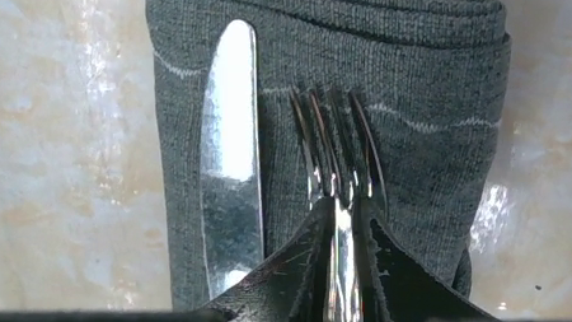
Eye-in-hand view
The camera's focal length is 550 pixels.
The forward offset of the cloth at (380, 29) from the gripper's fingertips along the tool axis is 2.1 cm.
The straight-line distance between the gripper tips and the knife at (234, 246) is 4.0 cm.
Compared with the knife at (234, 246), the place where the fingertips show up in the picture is higher.
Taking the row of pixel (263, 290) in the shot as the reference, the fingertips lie above it.
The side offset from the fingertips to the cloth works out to 0.9 cm to the right.
